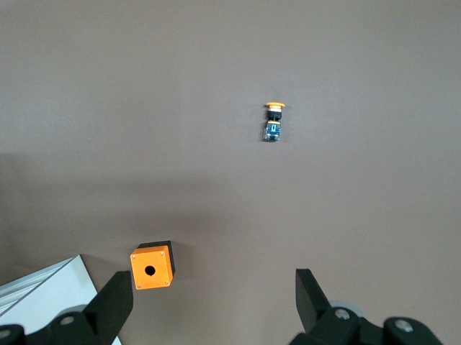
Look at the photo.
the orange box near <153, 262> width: 8.7 cm.
